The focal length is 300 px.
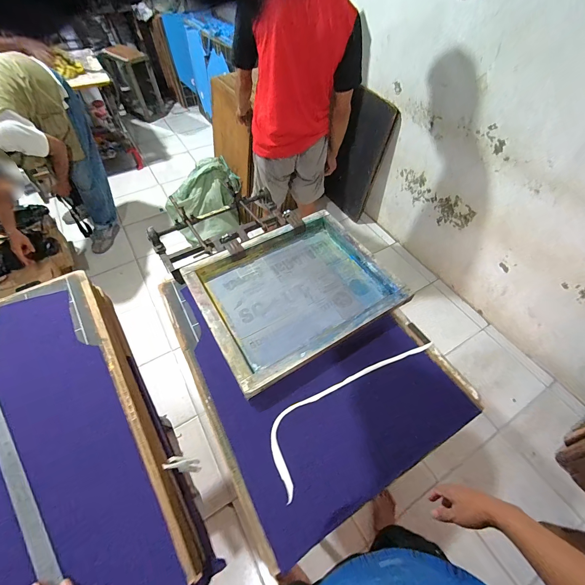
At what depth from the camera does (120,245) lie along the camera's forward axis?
7.534 ft

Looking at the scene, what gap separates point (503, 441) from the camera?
144.9cm

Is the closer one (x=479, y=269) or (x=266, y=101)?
(x=266, y=101)

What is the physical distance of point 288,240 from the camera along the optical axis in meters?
1.114

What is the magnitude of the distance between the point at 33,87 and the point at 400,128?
1.935m

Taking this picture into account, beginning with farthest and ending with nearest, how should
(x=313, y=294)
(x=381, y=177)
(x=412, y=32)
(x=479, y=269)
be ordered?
(x=381, y=177) > (x=479, y=269) > (x=412, y=32) > (x=313, y=294)

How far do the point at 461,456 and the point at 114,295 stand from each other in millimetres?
2236

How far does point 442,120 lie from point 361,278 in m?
1.160

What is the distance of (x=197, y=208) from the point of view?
80.99 inches

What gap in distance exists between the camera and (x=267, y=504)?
61.5cm

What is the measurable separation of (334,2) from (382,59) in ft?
2.867

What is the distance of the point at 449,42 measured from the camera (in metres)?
1.344

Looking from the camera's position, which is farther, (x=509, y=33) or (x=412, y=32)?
(x=412, y=32)

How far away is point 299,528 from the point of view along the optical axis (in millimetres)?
593

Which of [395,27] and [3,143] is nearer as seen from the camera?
[3,143]

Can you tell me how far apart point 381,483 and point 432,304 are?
1.578 metres

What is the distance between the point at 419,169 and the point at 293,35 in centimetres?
111.5

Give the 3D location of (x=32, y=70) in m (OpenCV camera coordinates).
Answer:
(-1.244, -1.061, 1.419)

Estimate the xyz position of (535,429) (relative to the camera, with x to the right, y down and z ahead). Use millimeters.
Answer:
(1224, 687, 1490)

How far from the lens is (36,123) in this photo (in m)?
1.464

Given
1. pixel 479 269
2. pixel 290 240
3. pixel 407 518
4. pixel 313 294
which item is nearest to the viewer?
pixel 313 294

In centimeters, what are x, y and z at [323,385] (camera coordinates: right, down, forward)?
(8.0, 23.9, 75.9)

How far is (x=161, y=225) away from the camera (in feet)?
8.006
